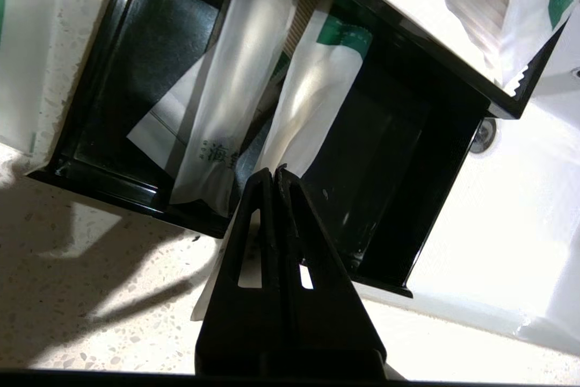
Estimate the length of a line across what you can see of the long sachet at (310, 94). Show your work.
Physical size ≈ 2.9 cm
Edge pixels: (285, 82), (339, 108)
Size in the image = √((339 − 285)² + (108 − 82)²) = 60 px
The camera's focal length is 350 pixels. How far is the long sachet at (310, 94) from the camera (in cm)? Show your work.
Depth = focal length × physical size ÷ size in the image = 350 × 2.9 ÷ 60 = 16.9 cm
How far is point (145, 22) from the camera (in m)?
0.176
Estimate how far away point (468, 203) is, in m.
0.463
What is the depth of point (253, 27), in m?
0.176
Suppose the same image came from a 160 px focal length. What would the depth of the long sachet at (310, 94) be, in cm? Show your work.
Depth = focal length × physical size ÷ size in the image = 160 × 2.9 ÷ 60 = 7.7 cm
